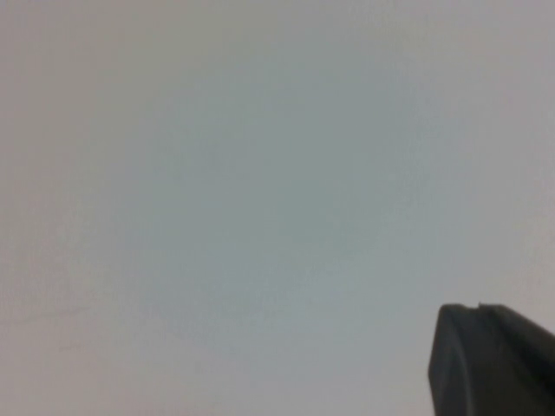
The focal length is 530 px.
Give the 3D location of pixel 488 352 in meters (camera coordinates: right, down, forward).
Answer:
(0.036, 0.024, 0.092)

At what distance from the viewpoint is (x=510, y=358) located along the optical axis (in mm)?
91

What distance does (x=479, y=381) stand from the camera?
0.278ft

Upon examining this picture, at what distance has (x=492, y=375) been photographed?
0.085 m

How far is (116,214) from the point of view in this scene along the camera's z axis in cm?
32.1

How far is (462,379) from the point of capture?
3.76 inches

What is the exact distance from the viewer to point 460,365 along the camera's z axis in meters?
0.097

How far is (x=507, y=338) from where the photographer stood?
98 mm

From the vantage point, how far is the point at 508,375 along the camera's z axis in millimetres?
85

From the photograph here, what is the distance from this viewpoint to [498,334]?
3.89 inches
